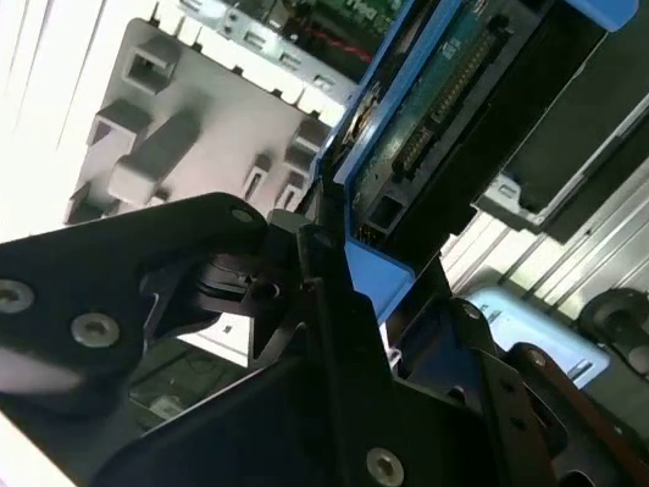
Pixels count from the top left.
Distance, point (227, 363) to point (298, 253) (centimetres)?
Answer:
171.6
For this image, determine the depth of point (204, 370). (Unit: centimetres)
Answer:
176.2
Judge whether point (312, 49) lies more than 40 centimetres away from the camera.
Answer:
no
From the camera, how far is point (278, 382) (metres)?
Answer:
0.079
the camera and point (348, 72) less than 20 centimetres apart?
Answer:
no
